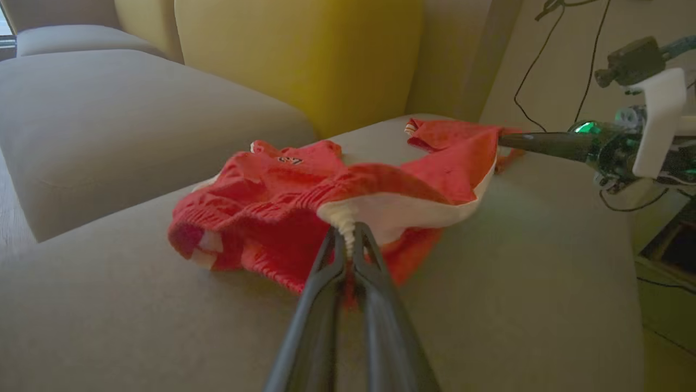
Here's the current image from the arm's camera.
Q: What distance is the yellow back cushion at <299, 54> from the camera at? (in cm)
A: 69.4
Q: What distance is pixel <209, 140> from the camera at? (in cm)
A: 51.7
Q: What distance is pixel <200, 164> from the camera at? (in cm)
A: 50.0
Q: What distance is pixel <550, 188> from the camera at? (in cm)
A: 42.4
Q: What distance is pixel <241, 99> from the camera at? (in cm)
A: 68.6
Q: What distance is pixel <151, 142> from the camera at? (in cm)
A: 45.9
